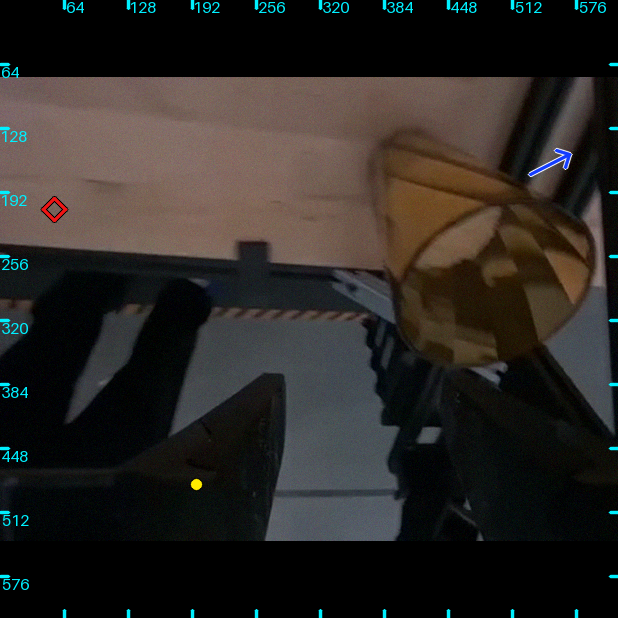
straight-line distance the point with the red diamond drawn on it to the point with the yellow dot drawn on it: 32 centimeters
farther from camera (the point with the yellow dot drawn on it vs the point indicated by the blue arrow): the point indicated by the blue arrow
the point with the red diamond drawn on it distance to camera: 31 centimeters
